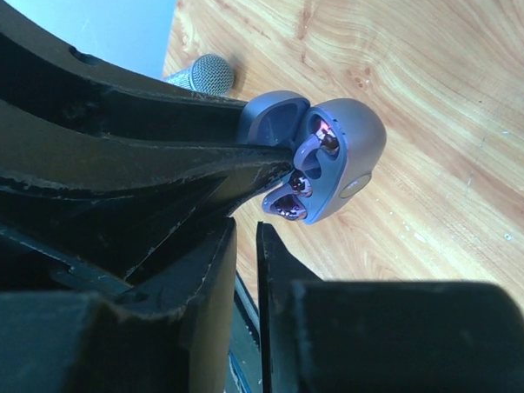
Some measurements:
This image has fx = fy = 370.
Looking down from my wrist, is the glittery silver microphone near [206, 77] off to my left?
yes

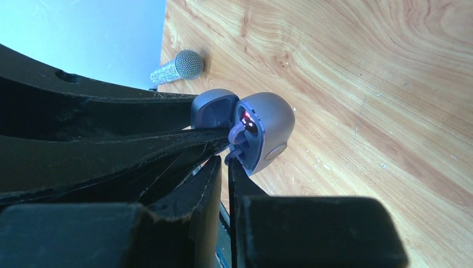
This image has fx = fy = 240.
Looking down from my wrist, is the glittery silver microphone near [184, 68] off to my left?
yes

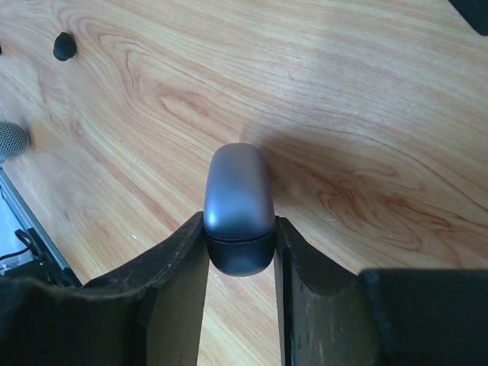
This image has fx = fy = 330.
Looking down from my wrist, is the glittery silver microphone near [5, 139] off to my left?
yes

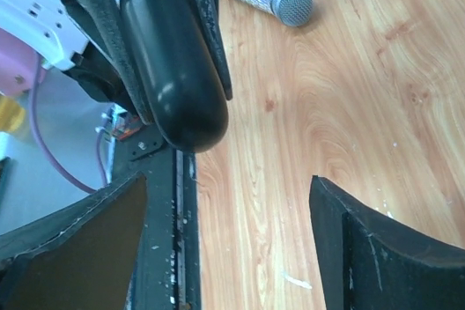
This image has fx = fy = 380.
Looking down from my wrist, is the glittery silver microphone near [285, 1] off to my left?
no

